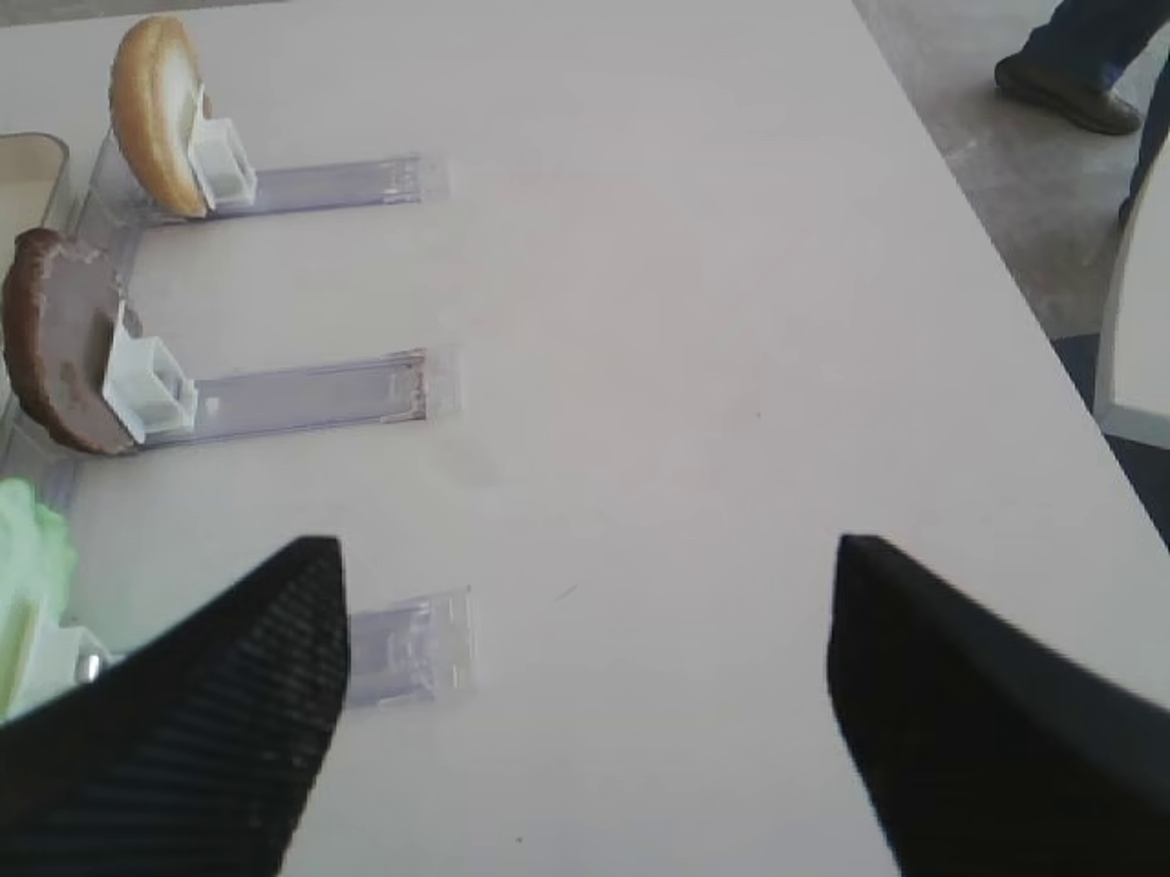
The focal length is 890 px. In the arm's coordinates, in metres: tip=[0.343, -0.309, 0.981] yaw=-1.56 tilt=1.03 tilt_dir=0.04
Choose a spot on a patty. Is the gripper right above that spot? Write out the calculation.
Patty: at (57, 357)
Where the gripper would land: below the picture
Gap right in the picture ≈ -0.198 m
Gap up in the picture ≈ 0.160 m
Picture right, in the arm's axes = (cos(yaw), sin(yaw)) = (cos(-1.56), sin(-1.56)) = (0.011, -1.000)
Picture up, in the arm's axes = (-sin(yaw), cos(yaw)) = (1.000, 0.011)
Move = gap right × picture right + gap up × picture up = -0.198 × (0.011, -1.000) + 0.160 × (1.000, 0.011) = (0.158, 0.200) m
Target = tip + move = (0.343, -0.309) + (0.158, 0.200) = (0.501, -0.109) m
Length of the move = √(0.158² + 0.200²) = 0.255 m
Lined up (within 0.02 m)? 0.255 ≥ 0.02, so no
